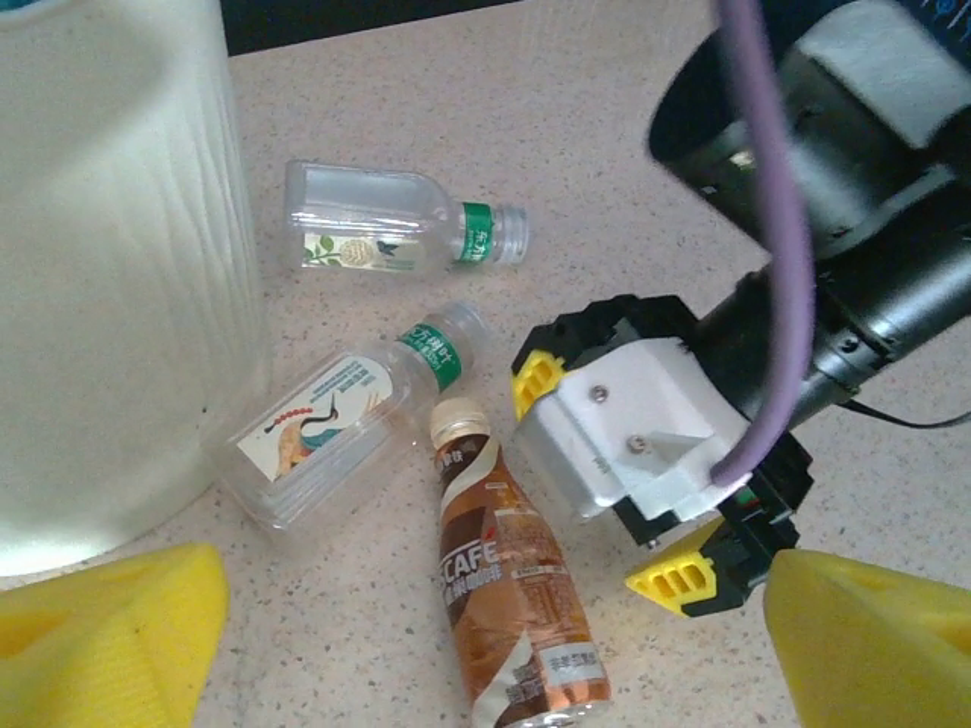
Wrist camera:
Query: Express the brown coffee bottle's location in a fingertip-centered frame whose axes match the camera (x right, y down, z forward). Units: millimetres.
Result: (8, 66, 148)
